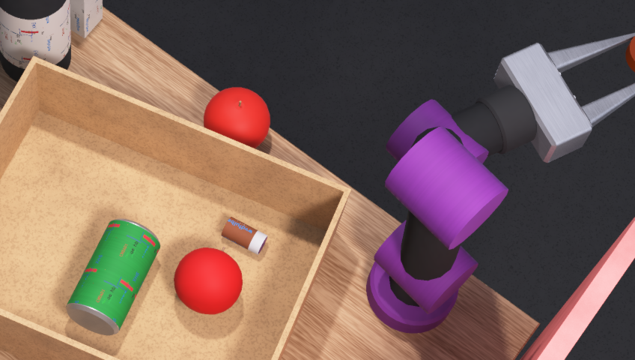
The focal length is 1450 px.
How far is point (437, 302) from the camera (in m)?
1.64
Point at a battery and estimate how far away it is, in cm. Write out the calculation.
Position in the image: (244, 235)
Endpoints: (224, 225), (263, 245)
Size in pixels = sqrt((263 - 224)**2 + (245 - 225)**2) = 44 px
Actual size ~ 5.2 cm
Distance = focal length * actual size / size in pixels = 1450 * 5.2 / 44 = 171.4 cm
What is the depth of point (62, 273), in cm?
169.3
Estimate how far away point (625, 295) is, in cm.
278.4
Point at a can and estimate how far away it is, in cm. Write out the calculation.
Position in the image: (113, 277)
Endpoints: (87, 328), (139, 223)
Size in pixels = sqrt((139 - 87)**2 + (328 - 223)**2) = 117 px
Actual size ~ 13.2 cm
Distance = focal length * actual size / size in pixels = 1450 * 13.2 / 117 = 163.6 cm
